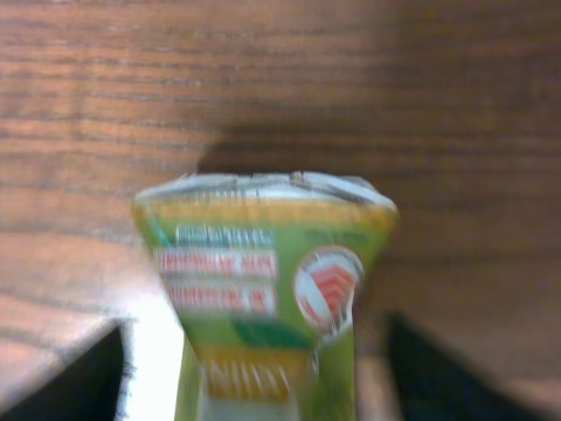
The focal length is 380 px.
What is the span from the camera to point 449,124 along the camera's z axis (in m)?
0.122

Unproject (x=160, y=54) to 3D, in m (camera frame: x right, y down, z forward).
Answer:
(-0.039, -0.050, 0.119)

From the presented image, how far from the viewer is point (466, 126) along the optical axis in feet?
0.400

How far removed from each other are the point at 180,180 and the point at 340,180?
0.166 feet

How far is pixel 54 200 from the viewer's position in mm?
120

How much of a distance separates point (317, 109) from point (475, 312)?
81mm

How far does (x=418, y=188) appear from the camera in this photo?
122 millimetres

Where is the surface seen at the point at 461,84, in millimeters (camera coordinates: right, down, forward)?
(55, -39, 121)

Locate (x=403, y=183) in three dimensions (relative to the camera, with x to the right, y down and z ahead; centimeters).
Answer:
(3.8, -0.9, 12.2)

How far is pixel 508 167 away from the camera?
0.122 m

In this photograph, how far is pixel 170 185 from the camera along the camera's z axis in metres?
0.120

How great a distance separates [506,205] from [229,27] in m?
0.103

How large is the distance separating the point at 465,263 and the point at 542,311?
28mm

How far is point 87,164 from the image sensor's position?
0.120 meters

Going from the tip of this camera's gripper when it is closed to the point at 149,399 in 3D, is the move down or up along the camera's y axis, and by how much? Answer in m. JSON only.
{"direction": "down", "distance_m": 0.028}

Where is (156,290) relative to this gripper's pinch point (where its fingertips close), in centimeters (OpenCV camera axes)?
(-3.3, -0.8, 2.7)

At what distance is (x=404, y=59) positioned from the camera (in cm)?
12.1

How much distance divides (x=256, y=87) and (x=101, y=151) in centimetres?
5.5

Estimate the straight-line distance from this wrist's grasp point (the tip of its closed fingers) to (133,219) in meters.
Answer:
0.057

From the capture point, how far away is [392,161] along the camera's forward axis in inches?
4.79

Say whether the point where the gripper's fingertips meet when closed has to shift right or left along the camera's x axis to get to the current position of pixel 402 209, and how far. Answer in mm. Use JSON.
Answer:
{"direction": "right", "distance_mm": 46}

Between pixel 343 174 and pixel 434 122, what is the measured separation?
0.107 ft
